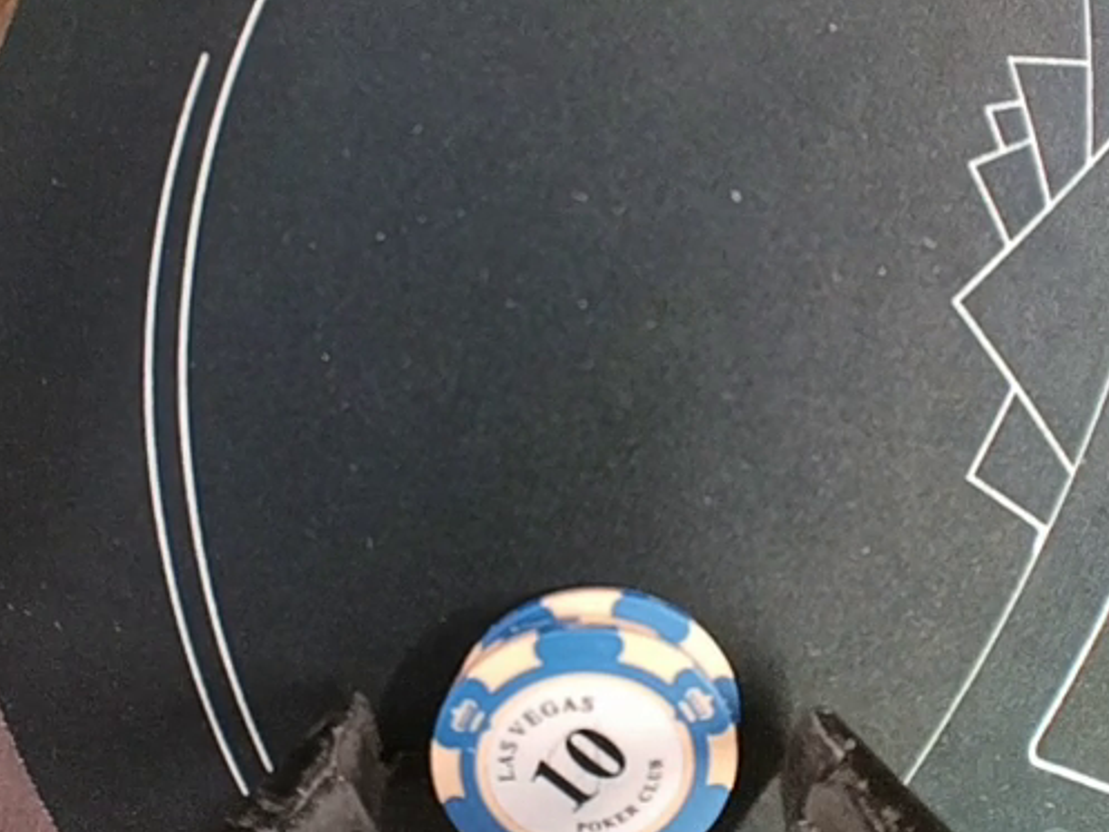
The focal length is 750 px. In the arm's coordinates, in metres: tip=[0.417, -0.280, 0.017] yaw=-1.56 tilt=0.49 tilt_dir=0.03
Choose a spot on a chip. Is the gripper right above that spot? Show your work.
Chip: pixel (585, 739)
Spot straight below the gripper: (581, 751)
Gap right in the image ≈ 0.001 m
Gap up in the image ≈ 0.007 m
Image right, in the arm's axes = (cos(yaw), sin(yaw)) = (cos(-1.56), sin(-1.56)) = (0.011, -1.000)
Image up, in the arm's axes = (-sin(yaw), cos(yaw)) = (1.000, 0.011)
Move = gap right × image right + gap up × image up = 0.001 × (0.011, -1.000) + 0.007 × (1.000, 0.011) = (0.007, -0.001) m
Target = tip + move = (0.417, -0.280) + (0.007, -0.001) = (0.424, -0.281) m
Length of the move = √(0.007² + (-0.001)²) = 0.007 m
Lined up (within 0.02 m)? 0.007 < 0.02, so yes
